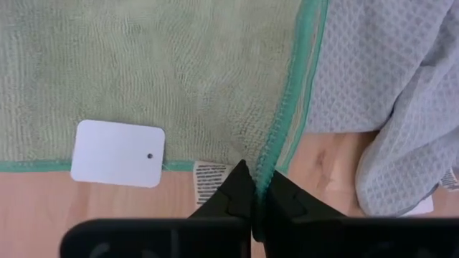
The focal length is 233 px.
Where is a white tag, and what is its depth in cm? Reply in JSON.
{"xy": [118, 152], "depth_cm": 15.6}
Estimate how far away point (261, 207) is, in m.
0.085
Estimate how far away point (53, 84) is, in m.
0.138
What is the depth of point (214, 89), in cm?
15.7
